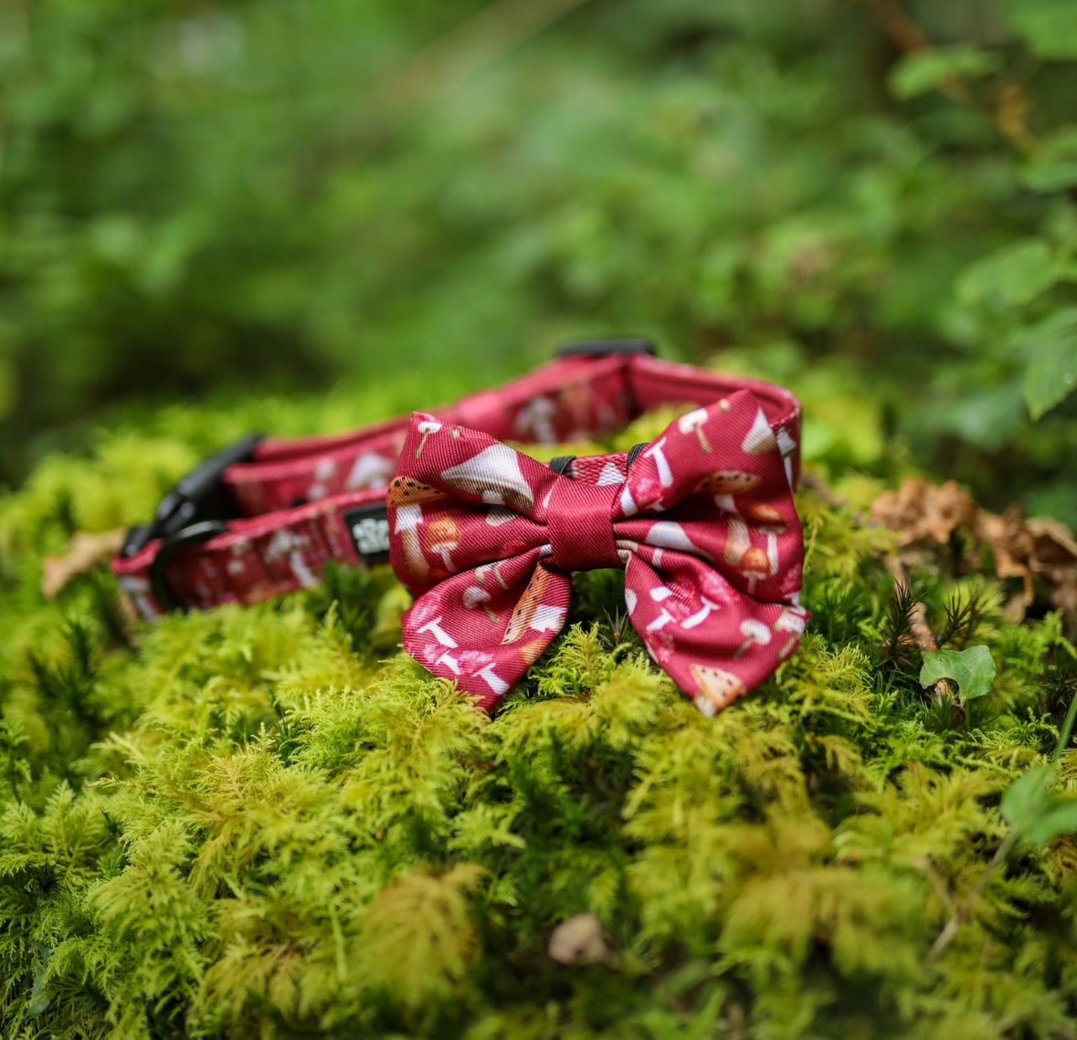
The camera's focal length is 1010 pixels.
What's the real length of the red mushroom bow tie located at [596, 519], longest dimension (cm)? 9.8
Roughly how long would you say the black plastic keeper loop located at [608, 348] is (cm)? 3.5
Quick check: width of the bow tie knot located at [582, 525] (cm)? 2.1
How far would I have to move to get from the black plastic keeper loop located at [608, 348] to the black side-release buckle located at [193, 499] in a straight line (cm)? 14.8
